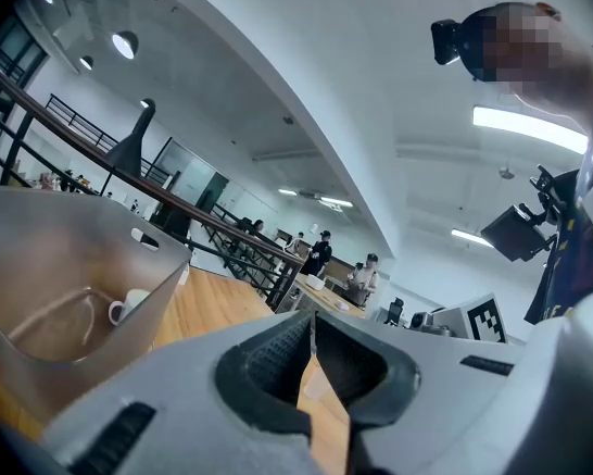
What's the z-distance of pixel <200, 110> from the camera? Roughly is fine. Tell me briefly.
Close to 3.8 meters.
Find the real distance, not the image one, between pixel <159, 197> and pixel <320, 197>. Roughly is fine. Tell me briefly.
That's roughly 4.5 meters.
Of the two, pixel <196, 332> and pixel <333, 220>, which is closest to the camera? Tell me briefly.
Pixel <196, 332> is closest.
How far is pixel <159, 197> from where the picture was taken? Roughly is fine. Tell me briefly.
Estimated at 0.8 meters.
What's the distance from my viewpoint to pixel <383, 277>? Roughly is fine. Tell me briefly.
Its depth is about 4.1 meters.
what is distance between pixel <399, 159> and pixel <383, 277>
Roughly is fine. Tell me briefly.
approx 3.1 meters
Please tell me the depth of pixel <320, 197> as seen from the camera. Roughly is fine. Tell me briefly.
4.9 meters, roughly.
